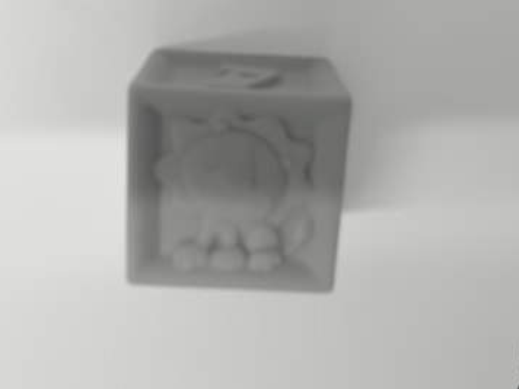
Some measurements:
How wide is the grey cube at (236, 136) from the gripper's point of view? Tell me briefly. -> 0.054 m or so.
